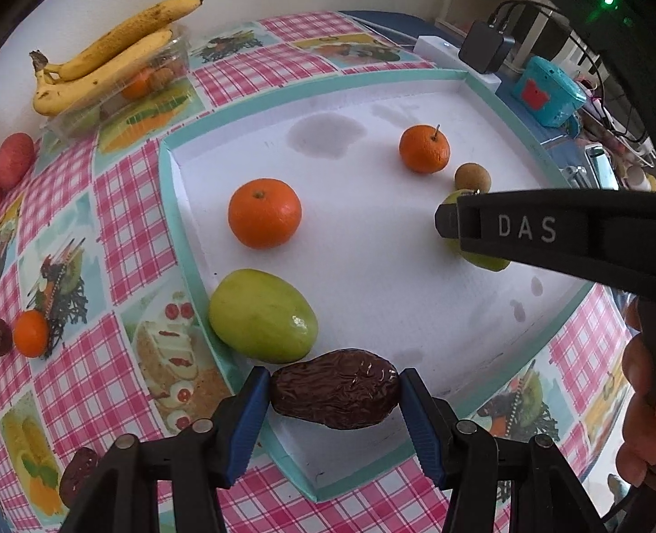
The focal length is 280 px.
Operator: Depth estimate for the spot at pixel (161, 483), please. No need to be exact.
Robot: The depth is 11 centimeters.
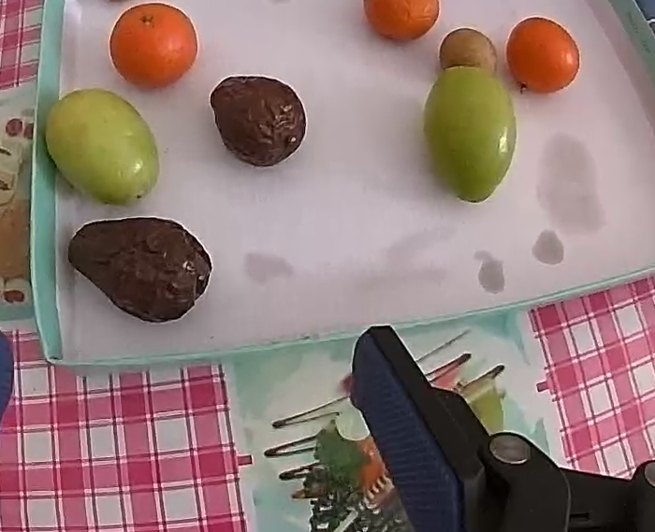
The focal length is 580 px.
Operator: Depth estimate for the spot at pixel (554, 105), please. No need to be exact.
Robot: The depth is 26 centimeters.
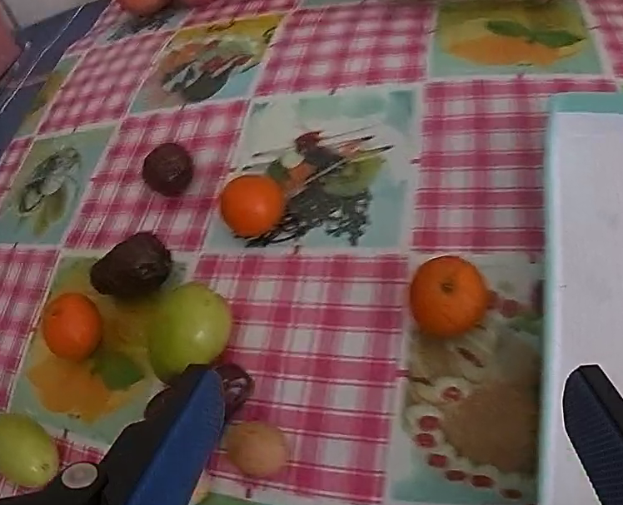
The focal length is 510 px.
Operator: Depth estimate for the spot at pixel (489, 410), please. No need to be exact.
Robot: The depth is 21 centimeters.
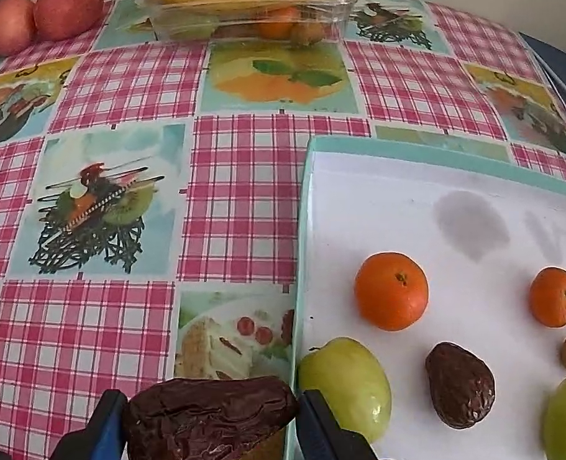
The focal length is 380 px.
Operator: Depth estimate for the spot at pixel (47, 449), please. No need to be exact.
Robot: The depth is 16 centimeters.
